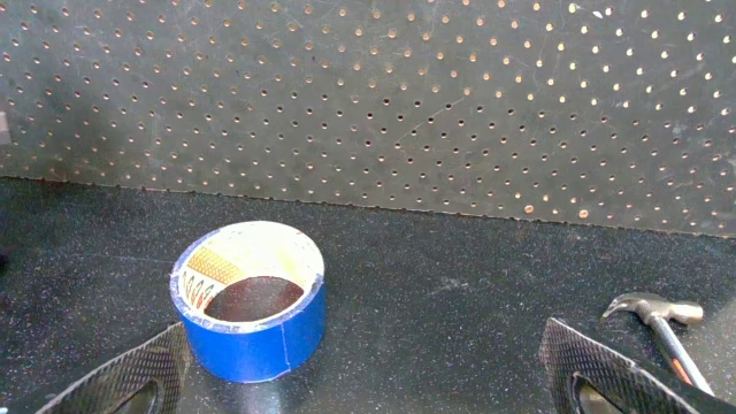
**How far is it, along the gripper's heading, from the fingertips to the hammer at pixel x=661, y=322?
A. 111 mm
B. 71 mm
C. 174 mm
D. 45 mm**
A. 111 mm

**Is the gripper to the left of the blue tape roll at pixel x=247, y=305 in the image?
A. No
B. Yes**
A. No

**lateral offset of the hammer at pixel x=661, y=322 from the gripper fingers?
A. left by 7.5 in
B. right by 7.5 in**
B. right by 7.5 in

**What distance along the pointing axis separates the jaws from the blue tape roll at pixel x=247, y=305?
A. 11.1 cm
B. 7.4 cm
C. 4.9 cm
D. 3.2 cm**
A. 11.1 cm

